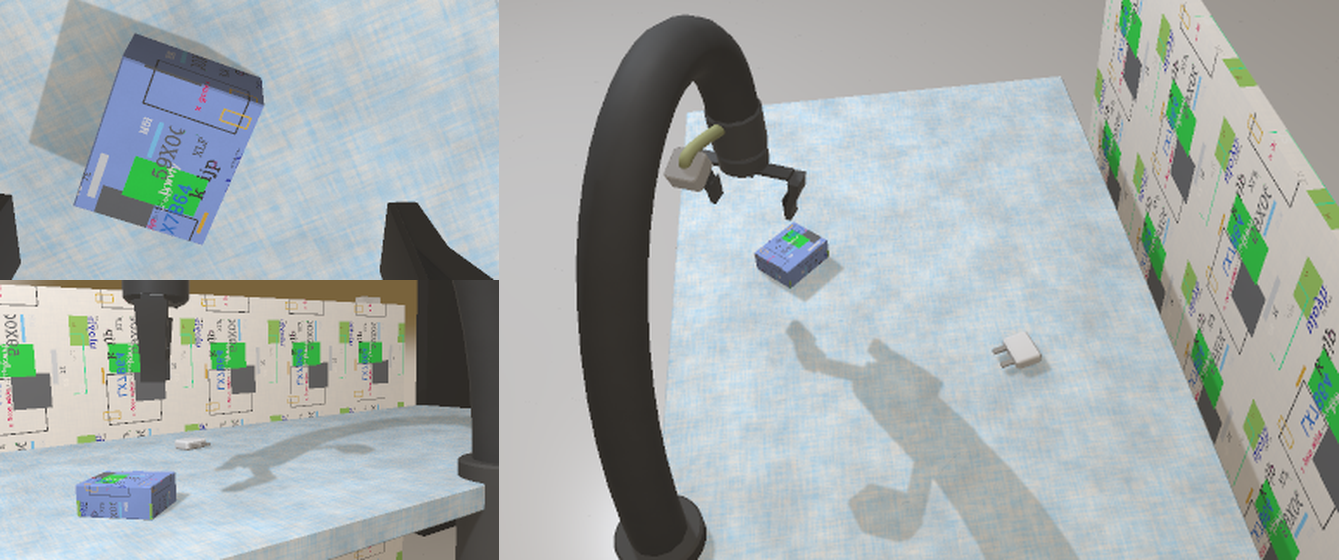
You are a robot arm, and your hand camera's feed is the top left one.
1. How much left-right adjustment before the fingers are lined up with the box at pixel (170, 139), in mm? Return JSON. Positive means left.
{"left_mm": 20}
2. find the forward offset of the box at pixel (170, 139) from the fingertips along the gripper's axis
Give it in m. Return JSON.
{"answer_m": 0.093}
